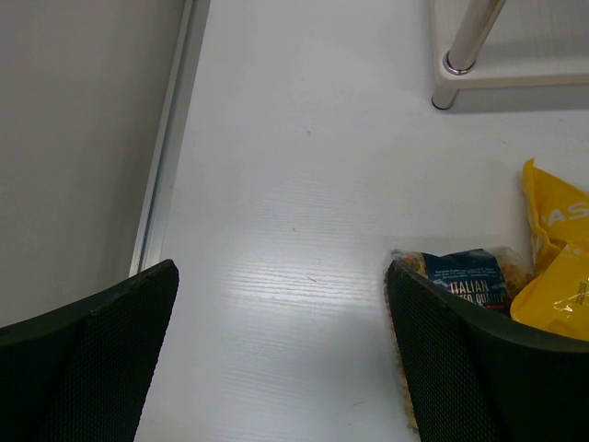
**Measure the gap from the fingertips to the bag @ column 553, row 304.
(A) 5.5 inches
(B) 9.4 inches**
B

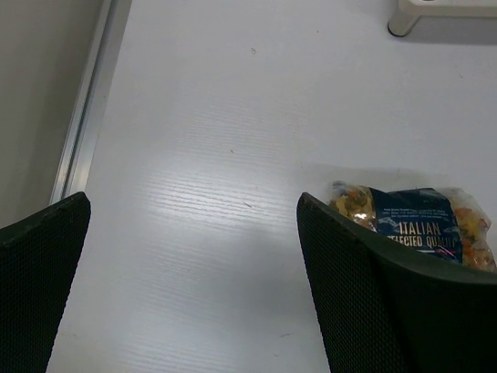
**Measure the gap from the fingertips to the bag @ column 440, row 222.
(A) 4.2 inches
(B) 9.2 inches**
B

